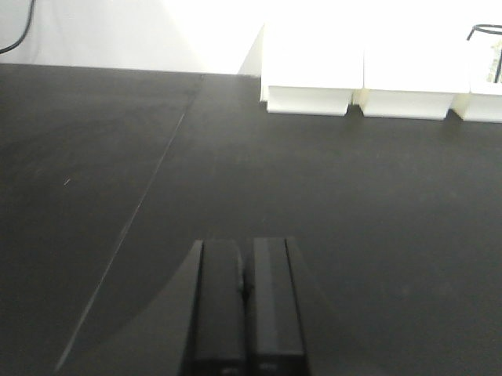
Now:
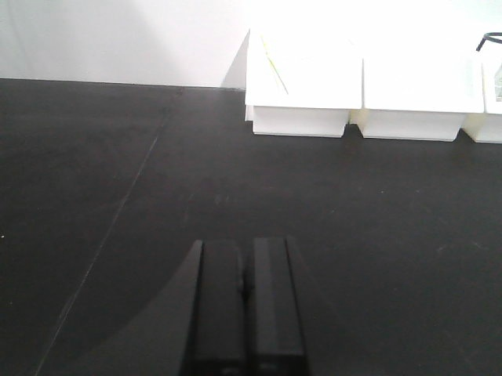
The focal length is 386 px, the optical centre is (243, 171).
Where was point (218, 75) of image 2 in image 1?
[236, 64]
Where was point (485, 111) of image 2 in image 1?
[470, 91]
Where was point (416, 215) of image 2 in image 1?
[404, 174]
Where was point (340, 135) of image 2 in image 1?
[344, 113]
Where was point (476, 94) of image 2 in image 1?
[463, 77]
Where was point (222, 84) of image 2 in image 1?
[239, 72]
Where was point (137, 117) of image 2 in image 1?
[166, 98]
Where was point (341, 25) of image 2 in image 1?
[347, 18]
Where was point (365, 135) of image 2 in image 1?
[365, 114]
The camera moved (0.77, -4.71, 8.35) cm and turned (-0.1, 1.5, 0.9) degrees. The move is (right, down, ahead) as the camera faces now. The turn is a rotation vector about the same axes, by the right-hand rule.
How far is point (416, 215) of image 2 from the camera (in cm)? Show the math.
In image 1: (404, 174)
Lens distortion: small
Corrected for the turn = (404, 174) rotated by (0.1, -1.5, -0.9) degrees = (392, 171)
Parallax in y = 171 - 215 = -44 px
Pixels from centre = 171 - 171 = 0 px
Depth = (focal length * move down - pixels from centre * move ahead) / parallax = (386 * (-4.71) - 0 * 8.35) / (-44) = (-1818.06 - 0) / (-44) = -1818.06 / (-44) = 41.3 cm
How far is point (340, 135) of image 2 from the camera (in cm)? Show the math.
In image 1: (344, 113)
Lens distortion: small
Corrected for the turn = (344, 113) rotated by (0.1, -1.5, -0.9) degrees = (332, 111)
Parallax in y = 111 - 135 = -24 px
Pixels from centre = 111 - 171 = -60 px
Depth = (focal length * move down - pixels from centre * move ahead) / parallax = (386 * (-4.71) - (-60) * 8.35) / (-24) = (-1818.06 - (-501)) / (-24) = -1317.06 / (-24) = 54.9 cm
